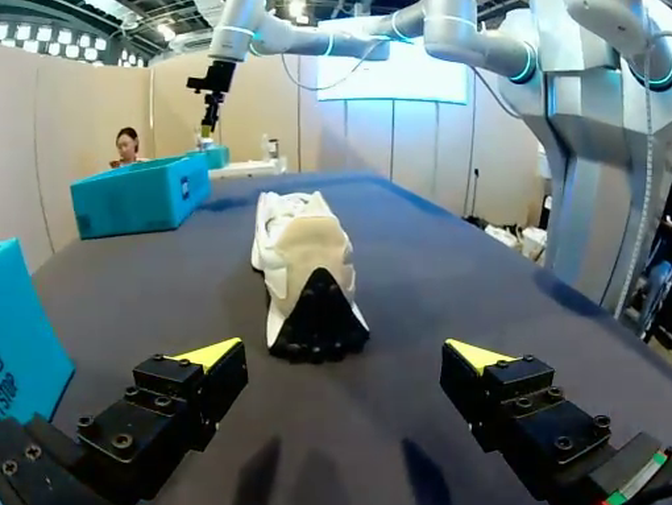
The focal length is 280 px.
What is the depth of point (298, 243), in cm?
20.2
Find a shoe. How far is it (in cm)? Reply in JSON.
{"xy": [302, 267], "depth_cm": 20.2}
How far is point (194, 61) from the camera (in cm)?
203.8
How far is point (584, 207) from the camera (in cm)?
48.9
